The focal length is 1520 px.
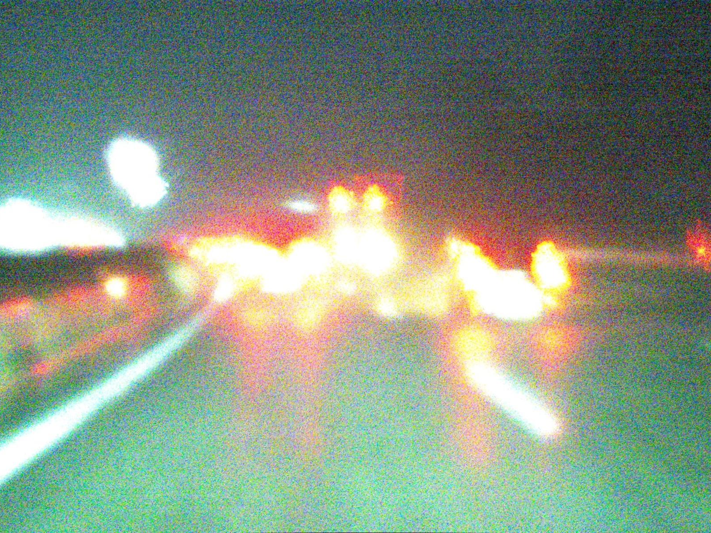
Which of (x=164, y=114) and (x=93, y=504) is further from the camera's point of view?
(x=164, y=114)

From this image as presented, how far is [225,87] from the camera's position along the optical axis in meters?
36.7

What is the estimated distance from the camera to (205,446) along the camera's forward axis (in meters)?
11.5

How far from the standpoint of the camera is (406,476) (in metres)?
9.89

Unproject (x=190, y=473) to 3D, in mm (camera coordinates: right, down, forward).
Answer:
(-1082, 1348, 9977)

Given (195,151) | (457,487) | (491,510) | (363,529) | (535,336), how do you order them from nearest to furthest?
(363,529), (491,510), (457,487), (535,336), (195,151)

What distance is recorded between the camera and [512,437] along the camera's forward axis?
11.7 metres

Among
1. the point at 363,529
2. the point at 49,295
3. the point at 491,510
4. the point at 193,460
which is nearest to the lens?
the point at 363,529

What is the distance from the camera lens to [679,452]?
11.0 meters

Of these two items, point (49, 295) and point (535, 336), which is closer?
point (49, 295)

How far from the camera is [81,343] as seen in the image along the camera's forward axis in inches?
810

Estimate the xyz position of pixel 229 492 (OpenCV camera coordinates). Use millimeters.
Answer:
(-769, 1376, 9328)

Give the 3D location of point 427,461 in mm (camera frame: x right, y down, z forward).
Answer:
(492, 1331, 10476)

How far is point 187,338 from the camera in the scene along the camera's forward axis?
24168mm

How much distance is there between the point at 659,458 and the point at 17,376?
7.73 meters

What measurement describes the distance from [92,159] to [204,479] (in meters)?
27.4

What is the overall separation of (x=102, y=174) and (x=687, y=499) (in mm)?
28637

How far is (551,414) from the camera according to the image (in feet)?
44.3

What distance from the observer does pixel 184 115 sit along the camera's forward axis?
120 ft

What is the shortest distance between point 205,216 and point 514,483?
27654mm

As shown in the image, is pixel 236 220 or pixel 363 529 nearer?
pixel 363 529

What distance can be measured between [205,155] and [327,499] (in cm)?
2842

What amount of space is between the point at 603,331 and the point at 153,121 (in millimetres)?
15011
